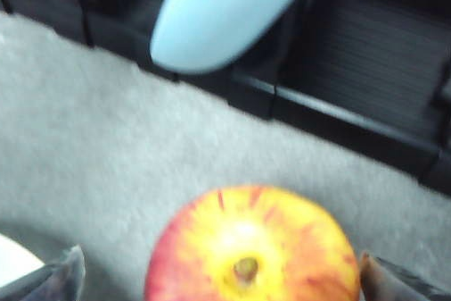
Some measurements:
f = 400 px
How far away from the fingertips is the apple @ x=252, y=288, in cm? 2.3 centimeters
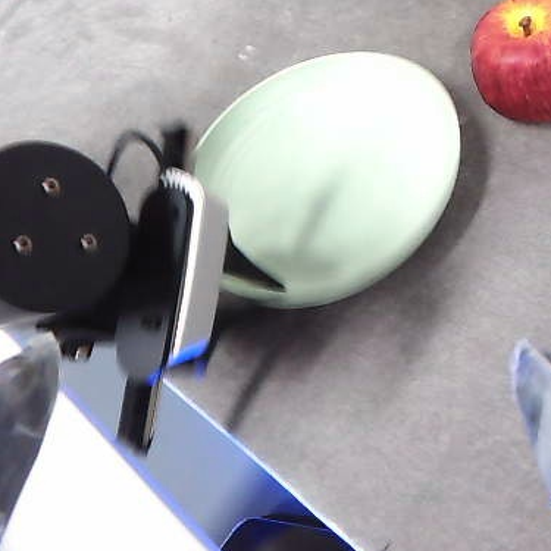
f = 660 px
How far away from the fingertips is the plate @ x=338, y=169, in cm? 33.6 centimeters
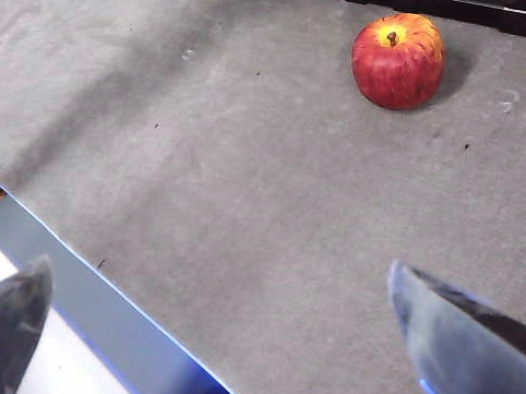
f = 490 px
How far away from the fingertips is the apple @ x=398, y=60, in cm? 30.1 centimeters
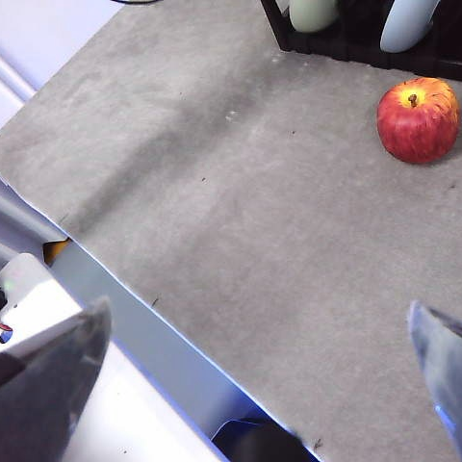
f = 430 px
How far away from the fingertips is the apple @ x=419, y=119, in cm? 29.8 centimeters
